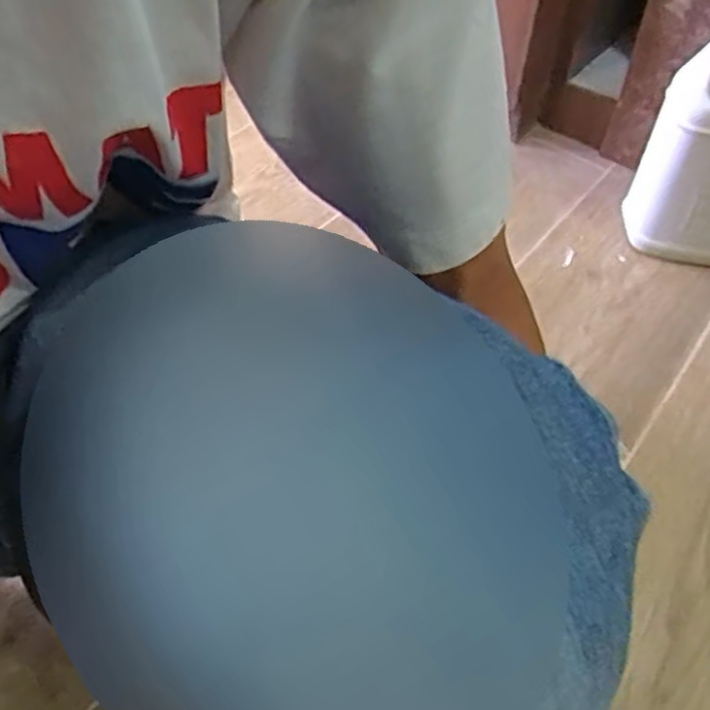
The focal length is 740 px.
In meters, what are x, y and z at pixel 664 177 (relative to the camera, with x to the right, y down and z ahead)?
(0.337, -0.194, 0.778)

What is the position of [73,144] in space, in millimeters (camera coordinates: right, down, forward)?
(-83, -62, 219)

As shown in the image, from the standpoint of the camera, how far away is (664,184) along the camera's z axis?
0.785 m

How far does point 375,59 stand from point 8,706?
488mm

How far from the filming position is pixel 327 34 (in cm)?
22.5

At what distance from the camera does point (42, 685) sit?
1.671ft

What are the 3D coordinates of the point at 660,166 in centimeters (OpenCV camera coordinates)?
(33.2, -20.5, 77.8)

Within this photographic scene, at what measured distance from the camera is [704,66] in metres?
0.689

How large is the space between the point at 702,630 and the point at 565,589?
52.8 centimetres

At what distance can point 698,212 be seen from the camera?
2.764ft

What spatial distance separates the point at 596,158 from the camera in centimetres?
94.3

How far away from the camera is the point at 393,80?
0.231 m

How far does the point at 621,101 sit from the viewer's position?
904 mm

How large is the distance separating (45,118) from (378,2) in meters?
0.102

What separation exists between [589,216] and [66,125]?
0.798 metres

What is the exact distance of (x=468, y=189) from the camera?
271 mm

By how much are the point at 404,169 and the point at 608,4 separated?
80.3cm

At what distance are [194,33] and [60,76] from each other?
0.127 feet
